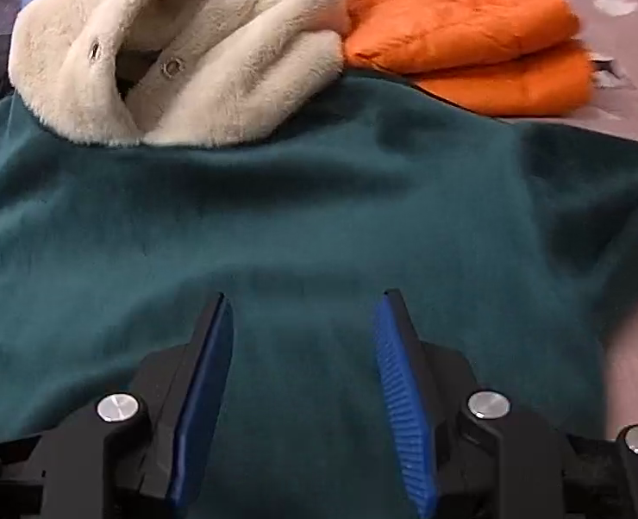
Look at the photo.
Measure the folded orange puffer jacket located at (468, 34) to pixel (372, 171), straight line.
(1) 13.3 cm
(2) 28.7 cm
(1) 13.3 cm
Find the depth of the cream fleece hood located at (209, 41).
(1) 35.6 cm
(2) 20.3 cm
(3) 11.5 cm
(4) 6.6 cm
(1) 35.6 cm
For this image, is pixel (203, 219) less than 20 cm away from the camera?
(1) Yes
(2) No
(2) No
